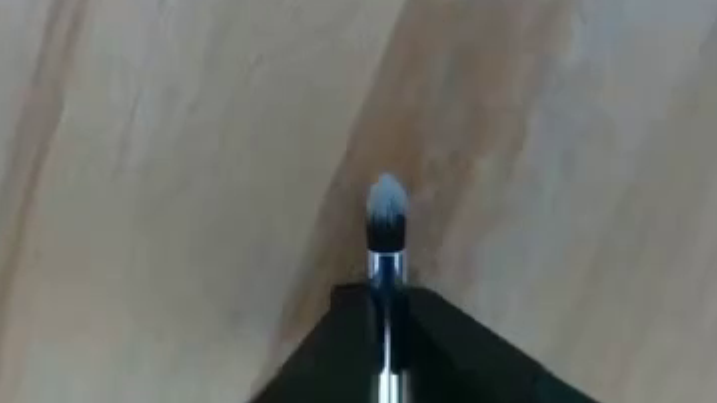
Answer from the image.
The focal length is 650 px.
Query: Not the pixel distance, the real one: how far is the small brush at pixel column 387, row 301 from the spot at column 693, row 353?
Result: 2.2 inches
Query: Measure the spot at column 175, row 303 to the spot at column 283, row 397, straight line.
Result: 1.5 inches
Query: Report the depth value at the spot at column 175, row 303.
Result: 3.9 inches
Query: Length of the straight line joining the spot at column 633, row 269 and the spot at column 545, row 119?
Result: 1.2 inches
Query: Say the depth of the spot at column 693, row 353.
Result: 4.6 inches
